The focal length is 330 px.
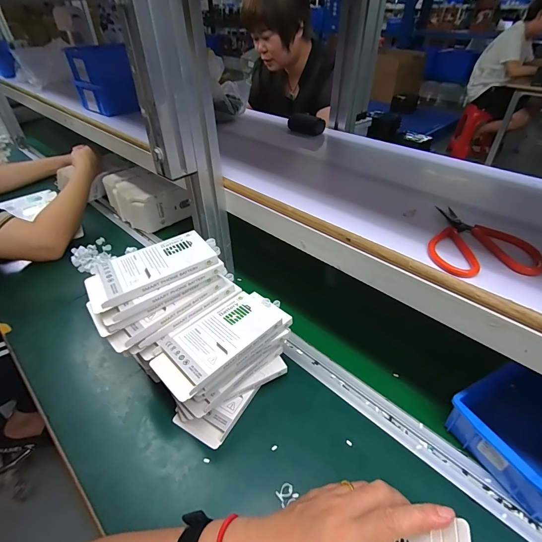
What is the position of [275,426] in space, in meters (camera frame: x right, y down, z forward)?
(0.005, 0.202, 0.422)

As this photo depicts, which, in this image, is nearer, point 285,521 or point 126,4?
point 285,521

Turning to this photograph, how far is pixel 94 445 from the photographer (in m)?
0.41

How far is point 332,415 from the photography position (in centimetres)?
42.9

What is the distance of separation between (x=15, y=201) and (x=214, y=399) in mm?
822

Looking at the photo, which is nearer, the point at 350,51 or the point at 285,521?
the point at 285,521

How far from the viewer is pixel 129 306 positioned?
0.37 m

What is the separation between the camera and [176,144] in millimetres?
397

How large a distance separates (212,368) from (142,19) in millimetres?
360

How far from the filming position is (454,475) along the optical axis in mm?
375

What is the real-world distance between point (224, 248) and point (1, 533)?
1103 mm

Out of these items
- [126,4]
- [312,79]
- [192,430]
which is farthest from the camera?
[312,79]

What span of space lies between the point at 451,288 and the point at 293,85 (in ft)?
3.44

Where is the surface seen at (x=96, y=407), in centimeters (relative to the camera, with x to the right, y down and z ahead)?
(-24.1, 18.8, 44.9)

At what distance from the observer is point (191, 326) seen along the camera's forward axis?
413 millimetres

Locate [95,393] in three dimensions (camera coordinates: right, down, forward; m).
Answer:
(-0.249, 0.174, 0.462)

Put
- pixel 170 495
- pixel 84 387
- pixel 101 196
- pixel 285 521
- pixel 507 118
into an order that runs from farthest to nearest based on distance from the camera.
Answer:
pixel 507 118 > pixel 101 196 > pixel 84 387 > pixel 170 495 > pixel 285 521

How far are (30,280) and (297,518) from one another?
672 mm

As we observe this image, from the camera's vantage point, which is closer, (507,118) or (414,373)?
(414,373)

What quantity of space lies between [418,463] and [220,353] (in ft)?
0.88

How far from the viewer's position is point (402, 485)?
0.36 m

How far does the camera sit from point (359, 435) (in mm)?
408

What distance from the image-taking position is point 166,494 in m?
0.37
